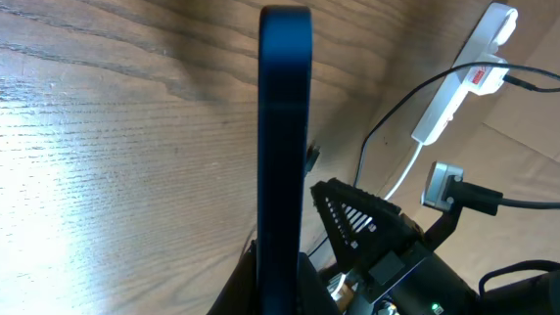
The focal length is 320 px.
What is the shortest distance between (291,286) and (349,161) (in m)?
0.34

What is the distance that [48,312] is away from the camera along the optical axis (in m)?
0.22

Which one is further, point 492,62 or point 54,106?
point 492,62

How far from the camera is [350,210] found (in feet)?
0.91

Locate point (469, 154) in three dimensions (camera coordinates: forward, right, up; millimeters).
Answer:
(845, 504, 9)

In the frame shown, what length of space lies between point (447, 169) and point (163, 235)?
23.8cm

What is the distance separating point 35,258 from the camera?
187 millimetres

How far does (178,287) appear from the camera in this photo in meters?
0.31

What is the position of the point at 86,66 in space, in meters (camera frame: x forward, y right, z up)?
(0.145, -0.090, 0.042)

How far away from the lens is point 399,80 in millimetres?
367

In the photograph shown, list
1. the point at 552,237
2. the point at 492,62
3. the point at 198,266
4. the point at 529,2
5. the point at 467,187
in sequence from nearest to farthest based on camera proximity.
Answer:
1. the point at 467,187
2. the point at 198,266
3. the point at 492,62
4. the point at 529,2
5. the point at 552,237

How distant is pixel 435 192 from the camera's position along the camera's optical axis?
0.27m

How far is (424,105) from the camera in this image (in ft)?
1.52

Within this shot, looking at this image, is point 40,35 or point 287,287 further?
point 40,35

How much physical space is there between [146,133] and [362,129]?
260 millimetres

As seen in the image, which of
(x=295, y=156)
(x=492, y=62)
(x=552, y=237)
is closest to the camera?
(x=295, y=156)

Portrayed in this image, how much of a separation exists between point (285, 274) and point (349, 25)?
0.23 metres

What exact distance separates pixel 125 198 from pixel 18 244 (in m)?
0.06

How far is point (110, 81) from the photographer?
0.16 metres

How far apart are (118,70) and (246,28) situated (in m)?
0.08

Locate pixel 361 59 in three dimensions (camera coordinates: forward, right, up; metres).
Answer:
(0.290, 0.074, 0.090)

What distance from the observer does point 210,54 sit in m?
0.18

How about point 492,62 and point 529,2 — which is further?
point 529,2
